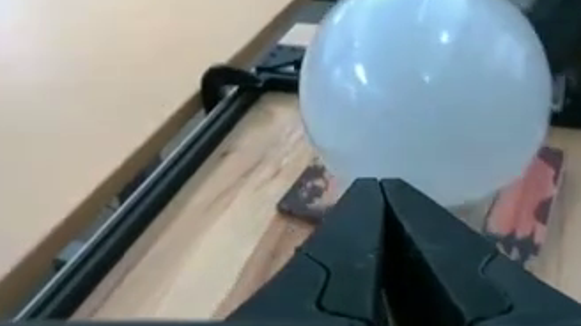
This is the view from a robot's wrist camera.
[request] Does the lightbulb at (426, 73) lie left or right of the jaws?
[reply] right
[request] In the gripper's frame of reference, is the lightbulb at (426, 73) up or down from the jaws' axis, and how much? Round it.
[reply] up by 2 cm
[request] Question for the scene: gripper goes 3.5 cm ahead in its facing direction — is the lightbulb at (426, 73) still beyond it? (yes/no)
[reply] no
